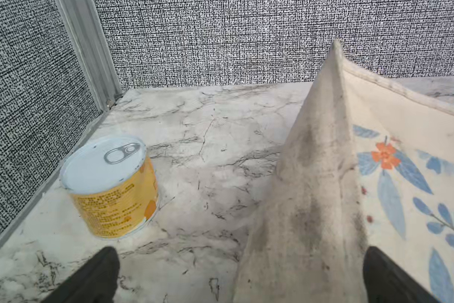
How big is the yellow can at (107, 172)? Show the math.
Physical span ≈ 9.0 cm
Opposite edges: (90, 142), (139, 226)
Apparent span = √((139 − 90)² + (226 − 142)²) = 97 px
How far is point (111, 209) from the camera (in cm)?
21.2
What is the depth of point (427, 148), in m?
0.178
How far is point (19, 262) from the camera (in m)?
0.217
